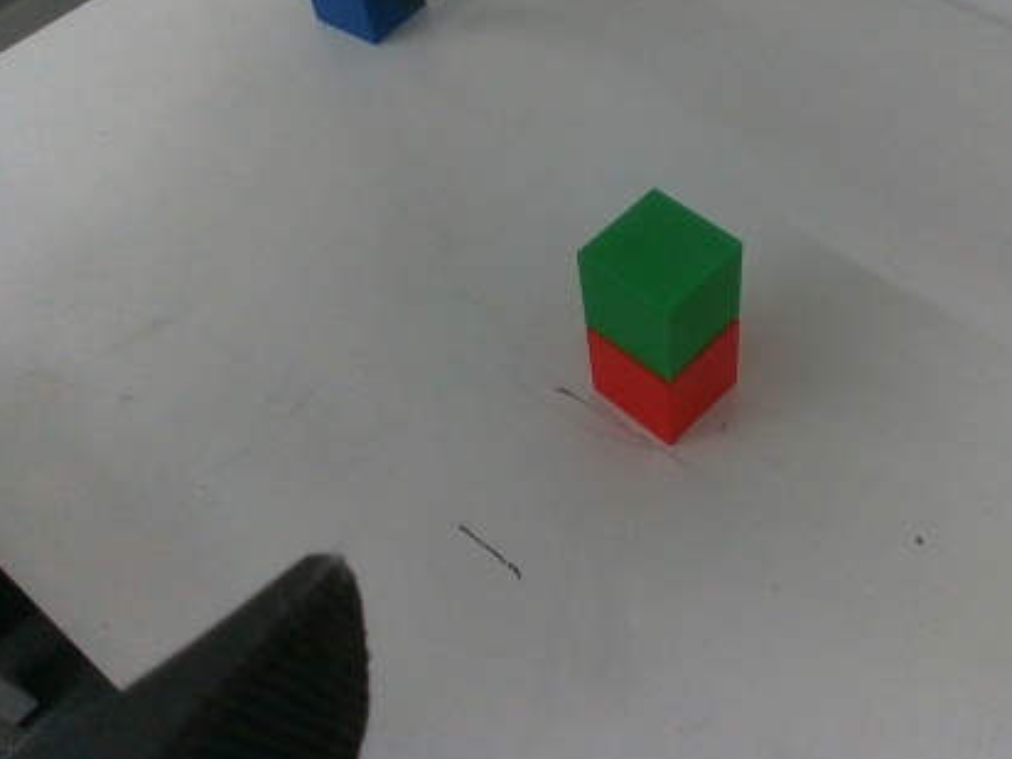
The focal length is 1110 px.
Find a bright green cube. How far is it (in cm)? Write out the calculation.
Pixel: (661, 259)
Edge pixels: (597, 236), (725, 327)
Apparent size = sqrt((725 - 597)**2 + (327 - 236)**2) = 157 px
Actual size ~ 7.0 cm
Distance from the camera = focal length * actual size / apparent size = 1110 * 7.0 / 157 = 49.5 cm
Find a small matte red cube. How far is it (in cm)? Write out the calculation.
Pixel: (669, 406)
Edge pixels: (598, 388), (733, 381)
Apparent size = sqrt((733 - 598)**2 + (388 - 381)**2) = 135 px
Actual size ~ 6.4 cm
Distance from the camera = focal length * actual size / apparent size = 1110 * 6.4 / 135 = 52.6 cm
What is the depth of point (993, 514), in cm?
49.6
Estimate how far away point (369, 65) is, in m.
0.709
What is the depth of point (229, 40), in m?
0.732
